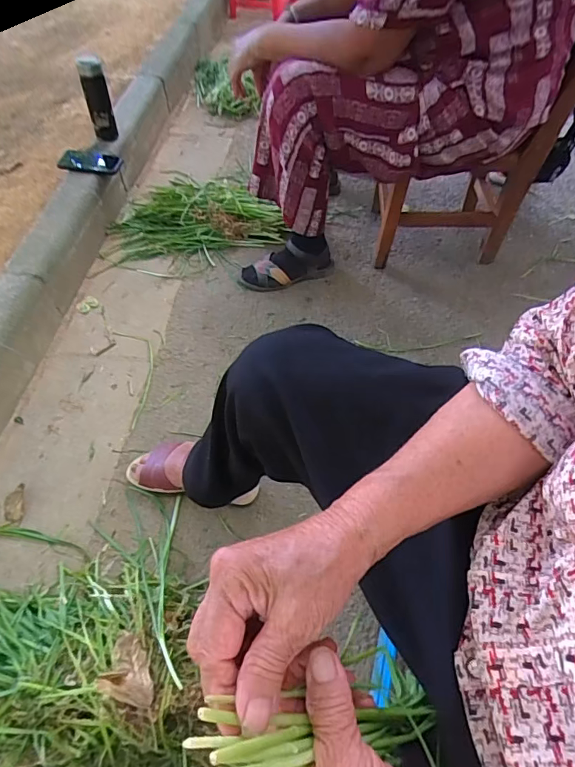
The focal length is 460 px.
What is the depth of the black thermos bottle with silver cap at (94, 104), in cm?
124.2
